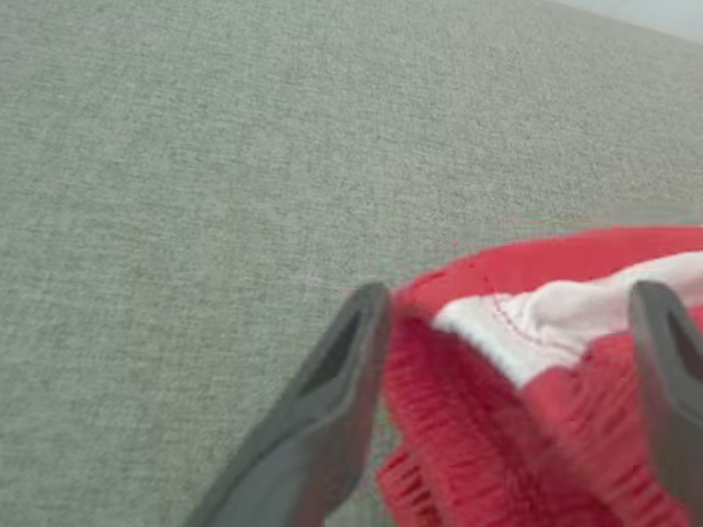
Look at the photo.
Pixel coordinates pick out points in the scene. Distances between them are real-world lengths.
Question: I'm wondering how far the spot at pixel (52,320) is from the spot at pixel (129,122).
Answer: roughly 6.3cm

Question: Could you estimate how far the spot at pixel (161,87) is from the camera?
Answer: About 20.1cm from the camera.

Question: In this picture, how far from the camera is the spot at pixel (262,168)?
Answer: Depth: 18.7cm.

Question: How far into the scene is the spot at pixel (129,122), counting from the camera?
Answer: Estimated at 19.0cm.

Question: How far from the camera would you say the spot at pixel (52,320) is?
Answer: It's roughly 15.0cm from the lens.

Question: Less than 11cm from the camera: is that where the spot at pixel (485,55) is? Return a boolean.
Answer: False

